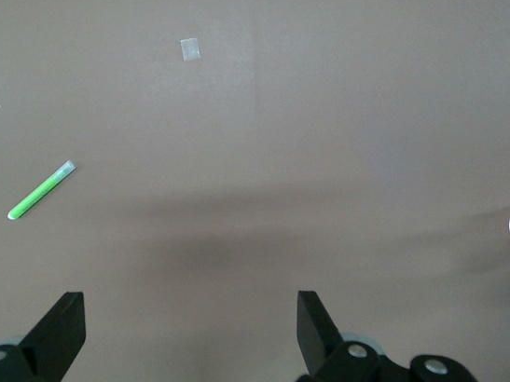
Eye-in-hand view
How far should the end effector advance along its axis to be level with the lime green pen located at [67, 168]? 39.0 centimetres in the pointing direction.
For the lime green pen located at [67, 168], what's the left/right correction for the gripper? Just about 21.5 centimetres to the left.
